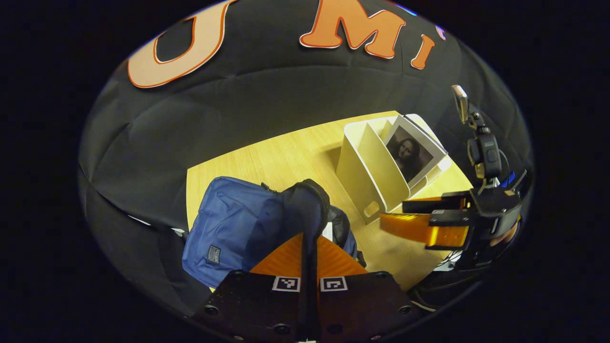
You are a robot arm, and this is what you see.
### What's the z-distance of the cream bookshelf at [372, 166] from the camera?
About 42.1 centimeters from the camera.

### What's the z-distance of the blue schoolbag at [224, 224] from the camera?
About 30.9 centimeters from the camera.

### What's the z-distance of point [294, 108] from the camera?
About 47.5 centimeters from the camera.

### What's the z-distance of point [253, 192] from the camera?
About 36.5 centimeters from the camera.

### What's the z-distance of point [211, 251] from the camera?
About 26.6 centimeters from the camera.

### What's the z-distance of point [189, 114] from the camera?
About 31.5 centimeters from the camera.

